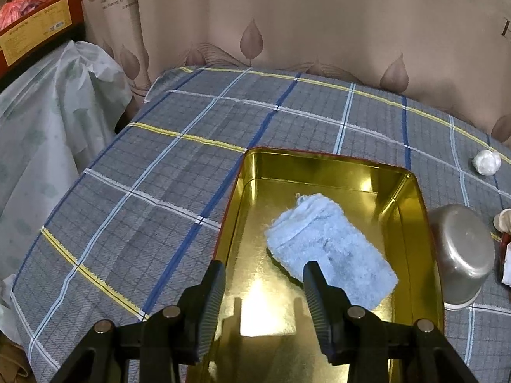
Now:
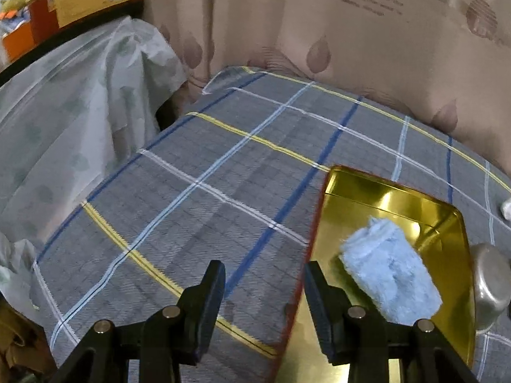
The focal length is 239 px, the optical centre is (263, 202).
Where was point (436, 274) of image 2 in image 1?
[396, 247]
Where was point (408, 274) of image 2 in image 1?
[344, 254]
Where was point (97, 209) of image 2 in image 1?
[51, 233]
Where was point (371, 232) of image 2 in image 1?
[297, 212]
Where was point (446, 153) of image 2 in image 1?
[400, 114]
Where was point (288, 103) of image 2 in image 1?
[221, 95]
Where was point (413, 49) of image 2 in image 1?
[345, 12]
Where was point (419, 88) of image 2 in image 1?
[360, 52]
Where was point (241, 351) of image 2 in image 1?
hidden
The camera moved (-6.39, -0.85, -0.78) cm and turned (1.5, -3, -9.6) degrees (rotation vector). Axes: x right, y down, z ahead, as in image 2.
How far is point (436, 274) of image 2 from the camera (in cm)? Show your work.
In image 1: (396, 247)
Lens distortion: too large to triangulate
Depth by eye ≈ 20.6 cm
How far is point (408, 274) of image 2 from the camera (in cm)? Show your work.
In image 1: (344, 254)
Lens distortion: too large to triangulate
Depth by eye ≈ 17.5 cm
